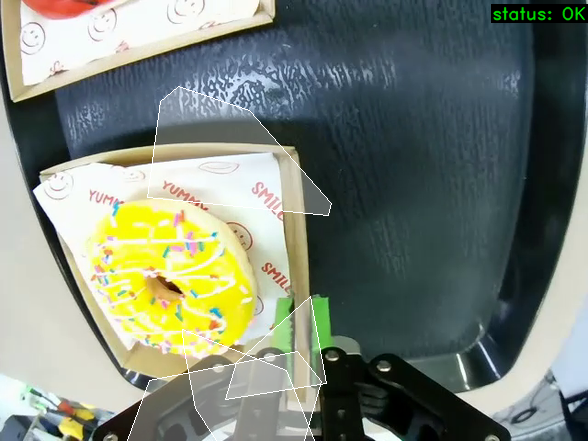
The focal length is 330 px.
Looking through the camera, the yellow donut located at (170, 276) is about 0.138 m away.
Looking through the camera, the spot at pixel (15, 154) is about 0.150 m away.
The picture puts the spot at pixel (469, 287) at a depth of 0.180 m.
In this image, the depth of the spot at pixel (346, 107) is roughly 0.137 m.
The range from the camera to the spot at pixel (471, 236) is 0.164 m.
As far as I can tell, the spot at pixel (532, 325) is 0.164 m from the camera.
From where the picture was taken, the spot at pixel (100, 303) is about 0.163 m away.
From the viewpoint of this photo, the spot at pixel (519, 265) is 0.165 m away.
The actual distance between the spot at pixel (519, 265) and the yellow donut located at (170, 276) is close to 0.187 m.
